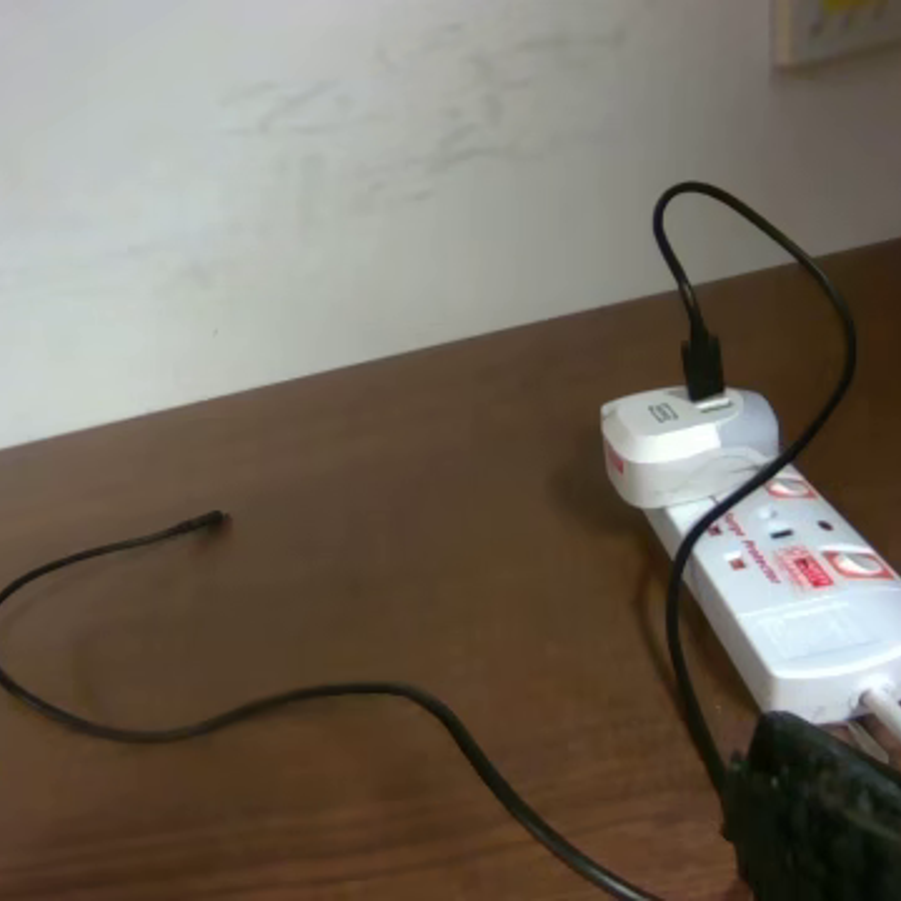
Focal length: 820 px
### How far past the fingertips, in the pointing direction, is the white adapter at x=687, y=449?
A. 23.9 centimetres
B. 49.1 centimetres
A. 23.9 centimetres

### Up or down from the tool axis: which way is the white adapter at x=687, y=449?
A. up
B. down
B. down

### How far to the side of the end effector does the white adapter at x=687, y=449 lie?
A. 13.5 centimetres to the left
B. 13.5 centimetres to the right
B. 13.5 centimetres to the right

